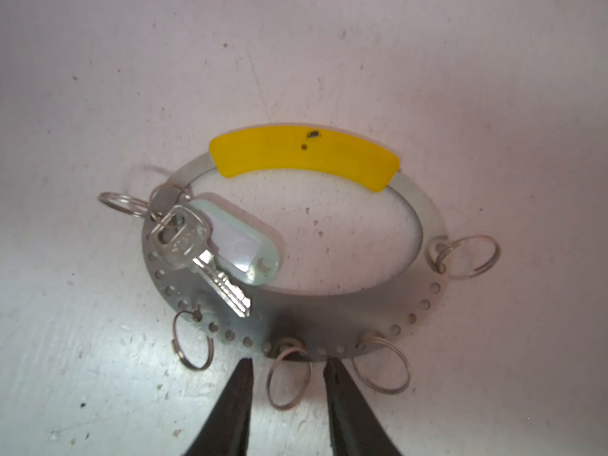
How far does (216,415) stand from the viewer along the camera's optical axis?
0.214ft

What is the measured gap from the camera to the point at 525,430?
0.389ft

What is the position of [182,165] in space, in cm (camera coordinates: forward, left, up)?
(11.2, 5.5, 2.6)

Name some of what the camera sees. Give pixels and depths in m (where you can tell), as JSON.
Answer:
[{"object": "key", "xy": [182, 240], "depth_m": 0.111}, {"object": "keyring", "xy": [330, 319]}, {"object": "tabletop", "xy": [528, 118], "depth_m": 0.121}]

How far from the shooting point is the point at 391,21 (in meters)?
0.118

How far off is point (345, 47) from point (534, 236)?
0.115 meters

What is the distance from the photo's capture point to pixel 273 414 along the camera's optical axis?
11.2 centimetres

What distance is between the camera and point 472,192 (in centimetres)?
11.9

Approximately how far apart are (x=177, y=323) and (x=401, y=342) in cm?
10.0

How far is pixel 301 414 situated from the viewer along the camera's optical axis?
0.371ft

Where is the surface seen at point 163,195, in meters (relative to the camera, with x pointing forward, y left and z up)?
(0.111, 0.064, 0.014)

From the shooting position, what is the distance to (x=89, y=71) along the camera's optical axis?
0.110 metres

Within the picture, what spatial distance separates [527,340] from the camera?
11.9cm

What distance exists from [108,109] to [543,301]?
211 mm

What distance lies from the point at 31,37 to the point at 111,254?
0.335 ft
